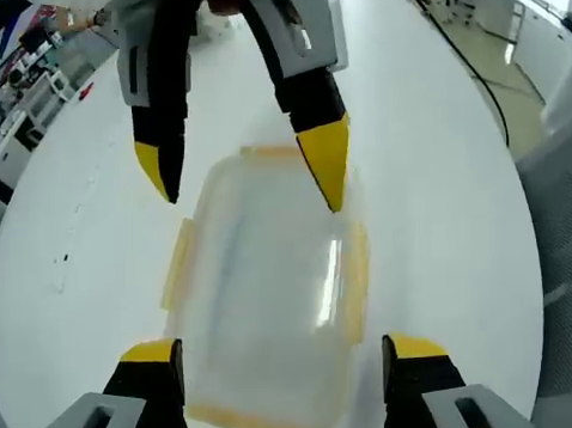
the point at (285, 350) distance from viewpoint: 0.176 m
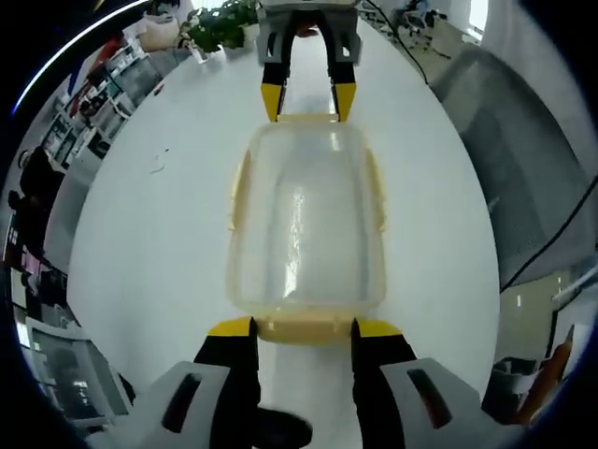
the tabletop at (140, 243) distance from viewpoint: 0.267 m
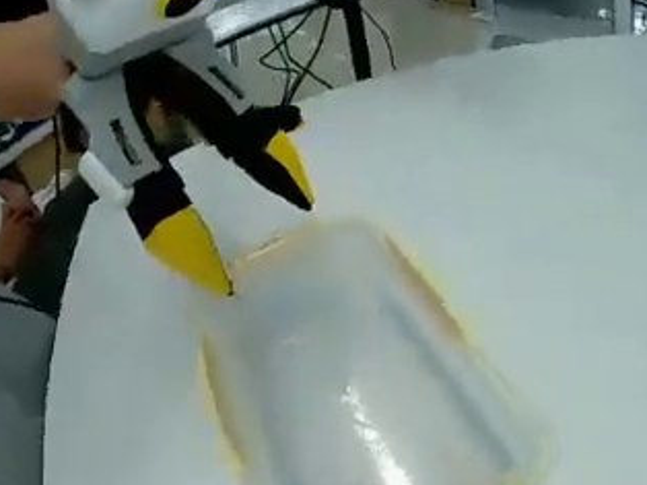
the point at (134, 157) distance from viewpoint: 0.189 m
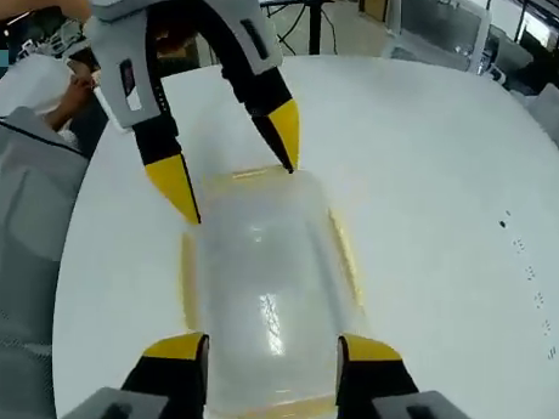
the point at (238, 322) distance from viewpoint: 0.205 m
